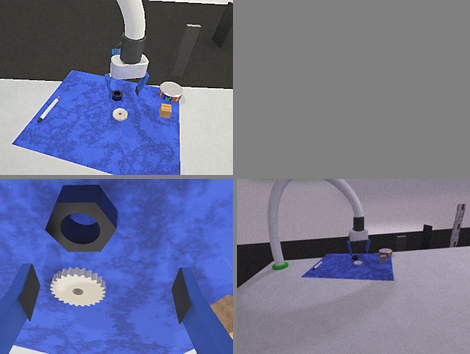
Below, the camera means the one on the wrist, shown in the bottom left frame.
Question: Check whether the end effector's approach axis comes within 1 centimetre of the nut. Write 1 for yes and 0 for no.
Answer: 0

Question: Check whether the end effector's approach axis comes within 3 centimetres of the gear. Write 1 for yes and 0 for no.
Answer: 0

Question: Teleop check — nudging the hand 5 centimetres forward, would it still be short of the gear? Write 1 for yes and 0 for no.
Answer: 0

